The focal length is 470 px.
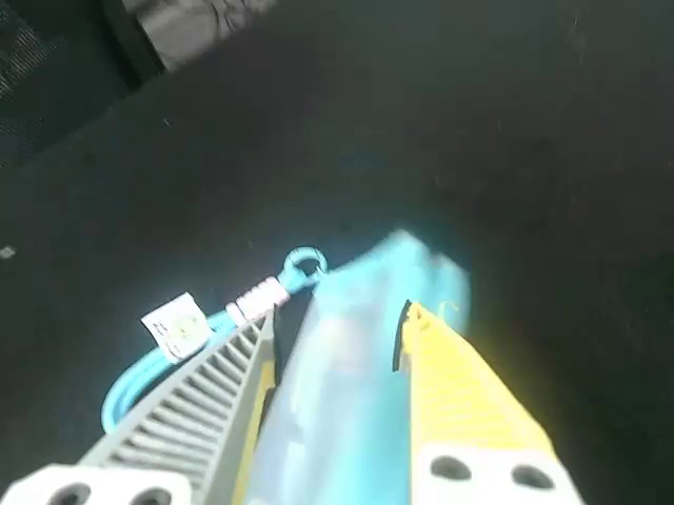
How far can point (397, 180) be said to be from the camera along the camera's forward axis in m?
0.334

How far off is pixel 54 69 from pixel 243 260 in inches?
18.59

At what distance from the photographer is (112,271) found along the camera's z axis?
379 mm

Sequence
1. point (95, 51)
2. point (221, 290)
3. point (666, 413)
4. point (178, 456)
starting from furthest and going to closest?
point (95, 51) > point (221, 290) > point (666, 413) > point (178, 456)

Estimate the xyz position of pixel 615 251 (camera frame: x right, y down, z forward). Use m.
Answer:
(0.156, 0.001, 0.268)

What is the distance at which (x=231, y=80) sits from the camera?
434mm

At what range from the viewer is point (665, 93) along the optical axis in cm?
29.8

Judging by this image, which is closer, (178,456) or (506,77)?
(178,456)

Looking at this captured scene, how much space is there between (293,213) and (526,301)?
170 mm

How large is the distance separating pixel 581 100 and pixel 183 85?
1.117ft

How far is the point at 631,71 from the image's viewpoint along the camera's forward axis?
0.312 metres

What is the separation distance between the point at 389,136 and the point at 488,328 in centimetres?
16.0

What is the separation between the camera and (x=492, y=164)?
0.316m

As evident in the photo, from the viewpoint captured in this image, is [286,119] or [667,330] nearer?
[667,330]

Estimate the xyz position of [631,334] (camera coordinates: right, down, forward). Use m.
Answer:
(0.153, 0.044, 0.248)

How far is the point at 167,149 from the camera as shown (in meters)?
0.418

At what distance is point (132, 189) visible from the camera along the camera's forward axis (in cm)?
41.1

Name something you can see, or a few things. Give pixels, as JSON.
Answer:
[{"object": "pale blue translucent pouch", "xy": [348, 367]}, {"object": "small white tag", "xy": [178, 323]}]
